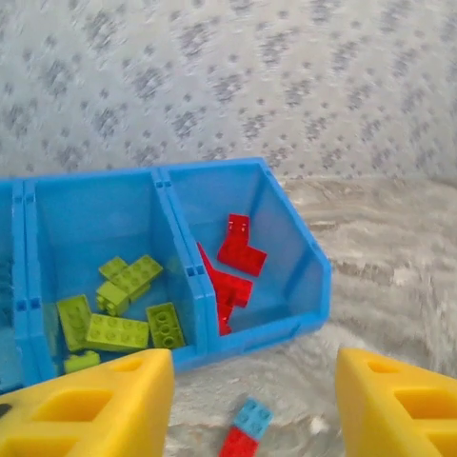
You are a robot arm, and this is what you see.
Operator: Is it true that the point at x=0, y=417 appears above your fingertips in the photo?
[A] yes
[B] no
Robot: [B]
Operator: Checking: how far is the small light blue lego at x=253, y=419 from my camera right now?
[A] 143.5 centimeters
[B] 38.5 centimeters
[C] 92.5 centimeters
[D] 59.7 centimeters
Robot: [B]
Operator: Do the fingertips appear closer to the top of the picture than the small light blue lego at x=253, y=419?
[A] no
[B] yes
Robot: [B]
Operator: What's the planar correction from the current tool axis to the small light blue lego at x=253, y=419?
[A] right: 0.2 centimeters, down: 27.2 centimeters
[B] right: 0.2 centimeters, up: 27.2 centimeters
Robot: [A]
